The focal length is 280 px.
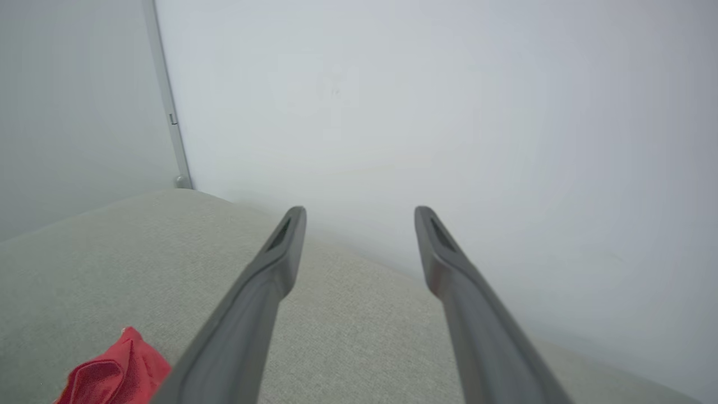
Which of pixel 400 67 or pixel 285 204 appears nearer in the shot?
pixel 400 67

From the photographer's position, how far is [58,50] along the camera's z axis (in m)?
0.641

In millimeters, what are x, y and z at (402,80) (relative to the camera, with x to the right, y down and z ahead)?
(85, -219, 511)

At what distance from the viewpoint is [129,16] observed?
0.746 meters

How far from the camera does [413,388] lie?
27.5 cm

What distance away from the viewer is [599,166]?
40.0cm

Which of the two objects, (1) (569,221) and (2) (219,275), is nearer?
(2) (219,275)

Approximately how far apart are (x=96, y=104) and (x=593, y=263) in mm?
1233

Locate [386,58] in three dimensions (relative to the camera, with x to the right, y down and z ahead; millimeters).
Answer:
(56, -262, 514)

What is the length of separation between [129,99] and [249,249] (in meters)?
0.726

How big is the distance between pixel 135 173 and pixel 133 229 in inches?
20.85

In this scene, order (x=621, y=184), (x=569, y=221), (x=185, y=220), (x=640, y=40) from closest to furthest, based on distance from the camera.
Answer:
(x=640, y=40)
(x=621, y=184)
(x=569, y=221)
(x=185, y=220)

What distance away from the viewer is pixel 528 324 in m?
0.535

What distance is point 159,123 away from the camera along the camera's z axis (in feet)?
2.965

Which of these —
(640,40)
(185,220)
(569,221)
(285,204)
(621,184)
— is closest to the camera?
(640,40)

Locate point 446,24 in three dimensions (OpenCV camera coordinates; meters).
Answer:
(0.148, -0.288, 0.448)

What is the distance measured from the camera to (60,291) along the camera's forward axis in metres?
0.342

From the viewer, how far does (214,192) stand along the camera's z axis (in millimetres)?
984

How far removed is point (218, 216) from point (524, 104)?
603 mm

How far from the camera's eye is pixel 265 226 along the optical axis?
0.553m

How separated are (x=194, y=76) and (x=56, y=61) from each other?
1.050ft

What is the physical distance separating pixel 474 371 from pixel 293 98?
2.232ft

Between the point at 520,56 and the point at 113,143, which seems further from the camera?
the point at 113,143
